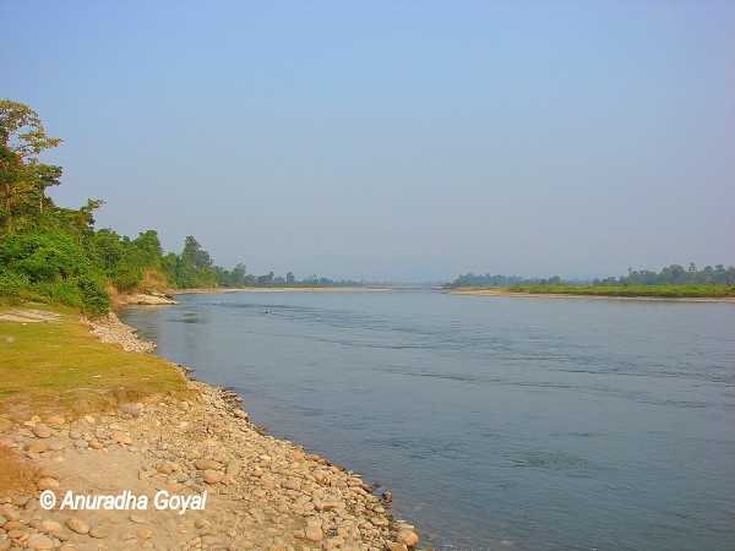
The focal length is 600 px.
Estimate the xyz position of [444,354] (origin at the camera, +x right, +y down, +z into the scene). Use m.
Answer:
(4.40, 4.54, 34.22)

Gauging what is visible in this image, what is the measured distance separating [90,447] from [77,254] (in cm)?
3625

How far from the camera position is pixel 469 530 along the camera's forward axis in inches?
406

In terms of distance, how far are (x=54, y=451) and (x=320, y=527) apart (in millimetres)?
4668

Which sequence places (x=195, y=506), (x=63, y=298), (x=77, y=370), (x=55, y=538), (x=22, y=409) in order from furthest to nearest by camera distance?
(x=63, y=298)
(x=77, y=370)
(x=22, y=409)
(x=195, y=506)
(x=55, y=538)

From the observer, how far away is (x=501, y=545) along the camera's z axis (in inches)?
385

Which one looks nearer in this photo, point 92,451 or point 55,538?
point 55,538

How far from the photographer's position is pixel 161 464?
10406 millimetres

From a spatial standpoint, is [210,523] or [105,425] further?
[105,425]

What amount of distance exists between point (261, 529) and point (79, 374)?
860 cm

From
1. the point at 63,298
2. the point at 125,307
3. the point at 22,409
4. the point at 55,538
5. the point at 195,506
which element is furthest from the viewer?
the point at 125,307

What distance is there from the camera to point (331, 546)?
27.8 ft

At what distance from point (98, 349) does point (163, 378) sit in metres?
5.27

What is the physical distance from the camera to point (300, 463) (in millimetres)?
12219

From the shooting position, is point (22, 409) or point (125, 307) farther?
point (125, 307)

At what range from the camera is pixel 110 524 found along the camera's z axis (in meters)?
8.18

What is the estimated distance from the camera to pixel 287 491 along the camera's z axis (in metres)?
10.4

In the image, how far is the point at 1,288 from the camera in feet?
103

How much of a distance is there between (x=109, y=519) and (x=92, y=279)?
37276 millimetres

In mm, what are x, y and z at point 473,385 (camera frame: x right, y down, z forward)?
(4334, 4484, 24359)

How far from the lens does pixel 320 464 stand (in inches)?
491

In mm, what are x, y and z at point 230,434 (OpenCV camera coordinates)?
(-3123, 3627, 13617)

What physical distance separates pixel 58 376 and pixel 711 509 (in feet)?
48.2
